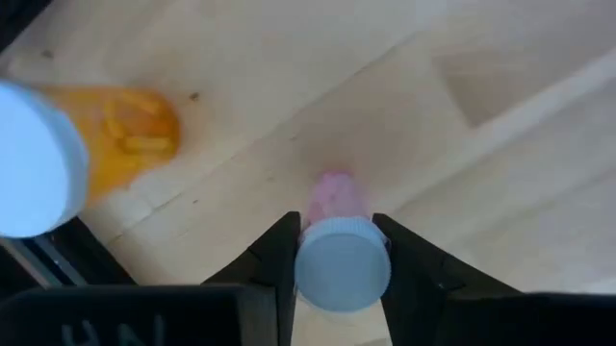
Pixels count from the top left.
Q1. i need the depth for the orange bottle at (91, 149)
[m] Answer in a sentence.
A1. Seen from the camera, the orange bottle at (91, 149) lies at a depth of 0.090 m.

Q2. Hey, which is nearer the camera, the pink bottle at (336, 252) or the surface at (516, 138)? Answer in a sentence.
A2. Looking at the pink bottle at (336, 252) and the surface at (516, 138), what sits nearer the lens is the pink bottle at (336, 252).

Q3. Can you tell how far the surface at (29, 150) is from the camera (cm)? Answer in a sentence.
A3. The estimated depth of the surface at (29, 150) from the camera is 8.2 cm.

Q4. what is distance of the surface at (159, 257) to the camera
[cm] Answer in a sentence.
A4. From where the picture was taken, the surface at (159, 257) is about 16.9 cm away.

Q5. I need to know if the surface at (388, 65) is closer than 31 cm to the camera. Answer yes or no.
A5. yes

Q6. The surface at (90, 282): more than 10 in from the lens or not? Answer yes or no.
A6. no

